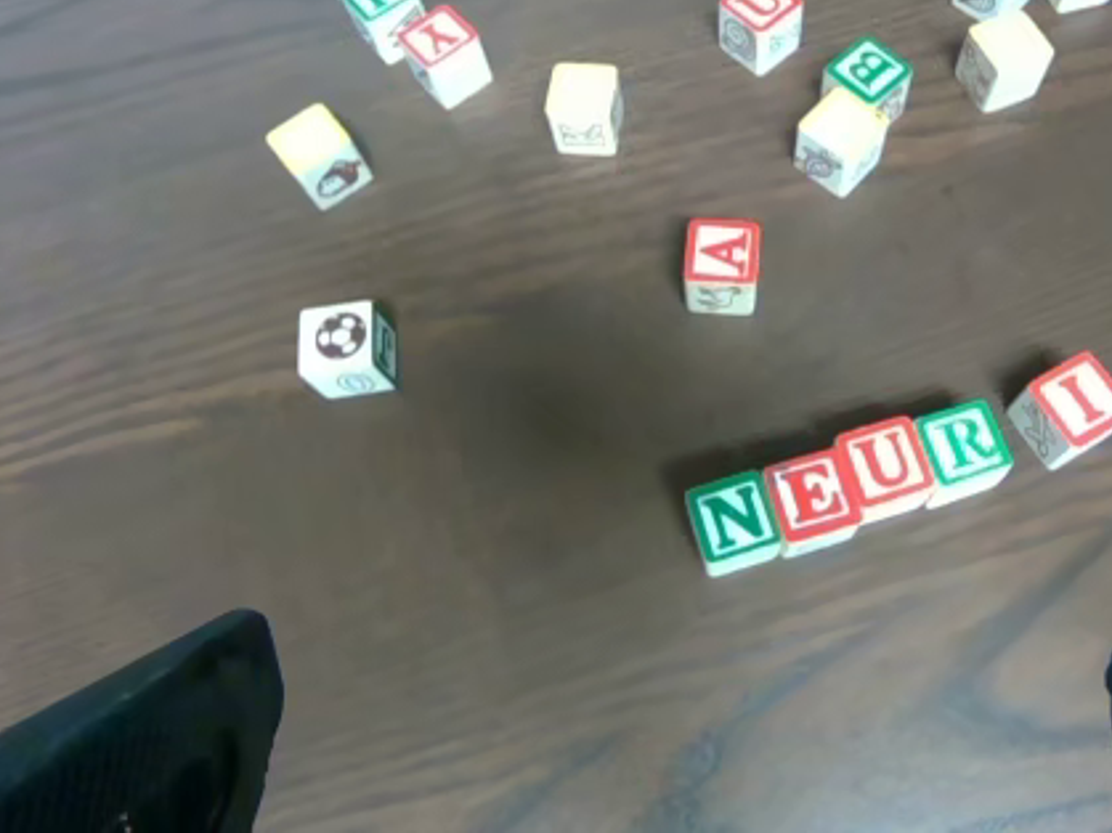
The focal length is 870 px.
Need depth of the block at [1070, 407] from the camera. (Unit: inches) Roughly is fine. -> The depth is 13 in.
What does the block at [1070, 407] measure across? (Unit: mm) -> 39 mm wide.
